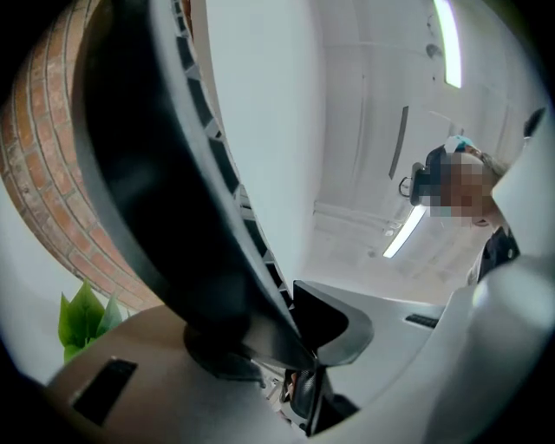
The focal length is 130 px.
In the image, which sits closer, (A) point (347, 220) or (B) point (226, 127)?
(B) point (226, 127)

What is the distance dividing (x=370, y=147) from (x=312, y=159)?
0.92 m

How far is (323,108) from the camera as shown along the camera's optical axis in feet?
3.95

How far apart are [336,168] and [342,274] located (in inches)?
95.12

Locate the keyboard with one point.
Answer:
(106, 391)

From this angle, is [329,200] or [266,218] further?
[329,200]

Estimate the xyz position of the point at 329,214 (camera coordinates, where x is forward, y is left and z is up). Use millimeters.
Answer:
(1964, -848, 88)

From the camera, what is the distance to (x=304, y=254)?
2.51 meters

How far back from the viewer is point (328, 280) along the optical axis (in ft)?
9.10

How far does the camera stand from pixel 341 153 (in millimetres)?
1599

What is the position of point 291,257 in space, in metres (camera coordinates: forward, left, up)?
(1.691, -0.224, -0.490)

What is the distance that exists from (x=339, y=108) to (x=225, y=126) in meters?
1.66

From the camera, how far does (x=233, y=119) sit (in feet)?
1.30

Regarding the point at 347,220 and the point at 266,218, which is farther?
the point at 347,220

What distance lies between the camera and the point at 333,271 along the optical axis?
113.70 inches

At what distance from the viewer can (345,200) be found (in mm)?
2040

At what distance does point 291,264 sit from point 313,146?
60.44 inches

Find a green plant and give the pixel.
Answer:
(81, 321)

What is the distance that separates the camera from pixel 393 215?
4.921ft
